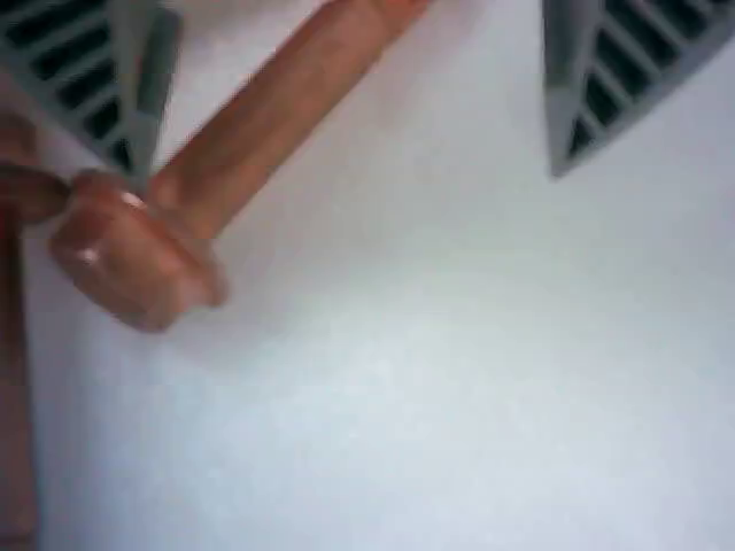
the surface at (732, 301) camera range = 0.136 m
